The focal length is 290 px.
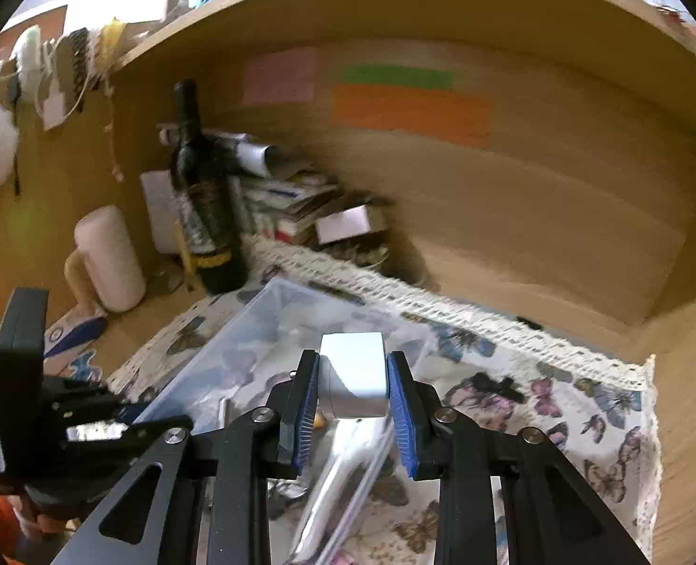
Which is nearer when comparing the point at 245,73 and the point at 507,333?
the point at 507,333

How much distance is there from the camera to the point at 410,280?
42.5cm

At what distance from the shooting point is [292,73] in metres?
0.343

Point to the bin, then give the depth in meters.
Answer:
[264,316], 0.276 meters

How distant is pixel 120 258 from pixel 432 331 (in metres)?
0.422

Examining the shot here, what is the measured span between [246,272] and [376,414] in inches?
13.38

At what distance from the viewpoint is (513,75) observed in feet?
0.726

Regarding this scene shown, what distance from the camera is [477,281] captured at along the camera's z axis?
38.4 centimetres

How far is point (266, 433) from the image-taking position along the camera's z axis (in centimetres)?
6.6

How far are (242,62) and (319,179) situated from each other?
0.265m

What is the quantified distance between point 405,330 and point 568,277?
24.6cm

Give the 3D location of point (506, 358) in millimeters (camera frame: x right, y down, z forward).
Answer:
(182, 87, 292)

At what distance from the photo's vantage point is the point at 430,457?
59 millimetres

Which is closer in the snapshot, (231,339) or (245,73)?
(231,339)

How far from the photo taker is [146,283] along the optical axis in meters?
0.396

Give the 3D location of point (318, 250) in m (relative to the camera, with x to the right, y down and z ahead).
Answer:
(-0.038, -0.041, 0.375)

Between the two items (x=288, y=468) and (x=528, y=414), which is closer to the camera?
(x=288, y=468)

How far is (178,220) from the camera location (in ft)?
1.219
